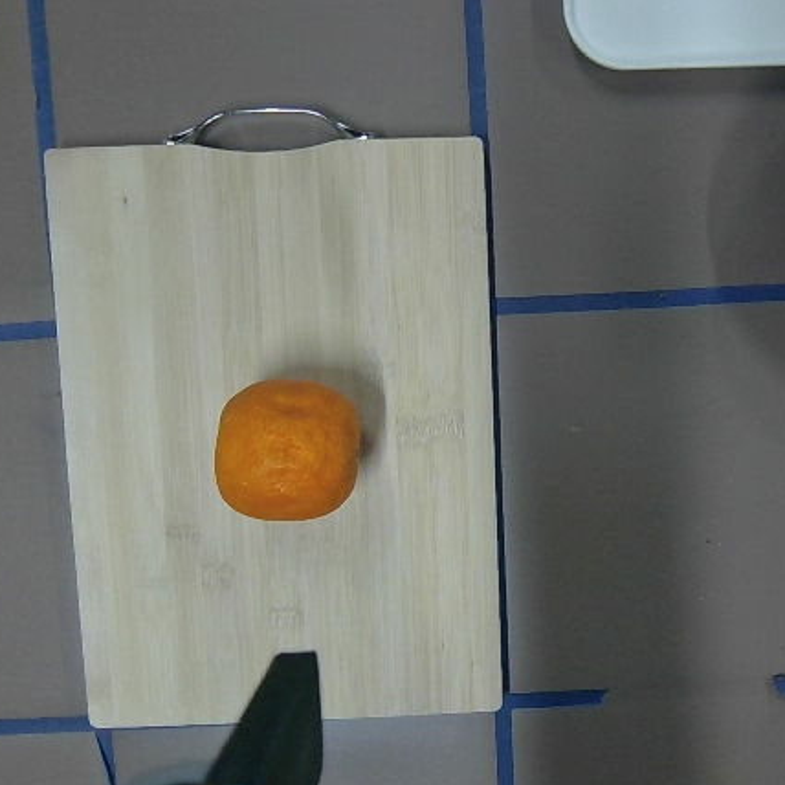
[request] How far would my fingertips travel in a straight line to get to the orange?
(a) 7.8 inches
(b) 11.6 inches
(c) 17.2 inches
[reply] b
